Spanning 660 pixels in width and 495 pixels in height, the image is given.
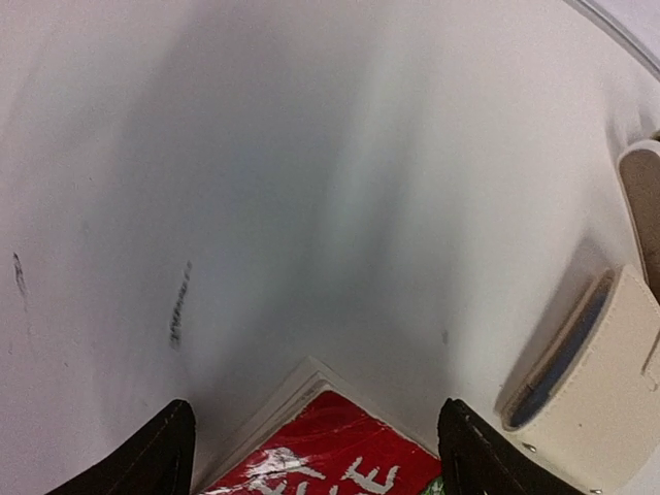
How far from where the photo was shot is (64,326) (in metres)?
0.090

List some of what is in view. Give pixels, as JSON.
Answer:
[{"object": "red book", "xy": [335, 466]}]

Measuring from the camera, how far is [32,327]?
0.290 feet

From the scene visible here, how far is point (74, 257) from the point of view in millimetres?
92

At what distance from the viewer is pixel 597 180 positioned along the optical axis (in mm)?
116

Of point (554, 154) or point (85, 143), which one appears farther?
point (554, 154)

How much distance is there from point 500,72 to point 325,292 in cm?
10.5

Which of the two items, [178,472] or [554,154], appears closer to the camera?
[178,472]

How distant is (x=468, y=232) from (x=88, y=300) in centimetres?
12.3

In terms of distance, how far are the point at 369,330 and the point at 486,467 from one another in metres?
0.052

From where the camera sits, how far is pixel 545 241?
11.1 centimetres

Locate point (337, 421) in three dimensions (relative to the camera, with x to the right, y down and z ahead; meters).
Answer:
(0.005, 0.053, 0.094)

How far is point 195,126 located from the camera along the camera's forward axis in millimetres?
98

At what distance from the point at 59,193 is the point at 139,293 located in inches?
1.73

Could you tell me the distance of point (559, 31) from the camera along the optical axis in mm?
119

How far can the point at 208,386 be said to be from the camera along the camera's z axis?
95mm

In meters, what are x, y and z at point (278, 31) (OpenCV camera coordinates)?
(-0.014, -0.070, 0.102)
